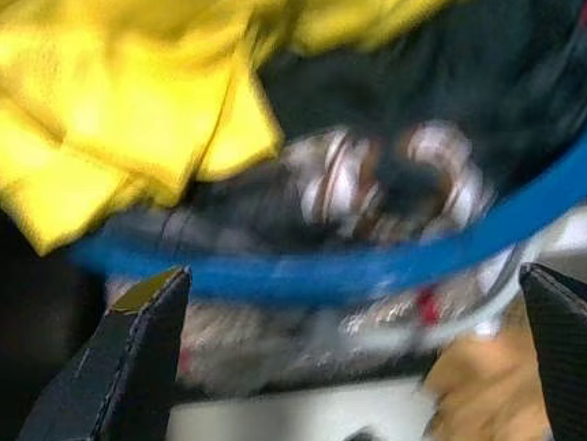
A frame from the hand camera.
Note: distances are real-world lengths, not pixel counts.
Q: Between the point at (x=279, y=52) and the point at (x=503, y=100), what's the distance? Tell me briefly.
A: Approximately 0.089 m.
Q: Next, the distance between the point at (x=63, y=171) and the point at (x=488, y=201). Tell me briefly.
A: Approximately 0.151 m.
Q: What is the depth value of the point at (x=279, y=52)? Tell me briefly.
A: I'd say 0.225 m.
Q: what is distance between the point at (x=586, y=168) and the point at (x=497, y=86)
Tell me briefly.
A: I'd say 0.046 m.
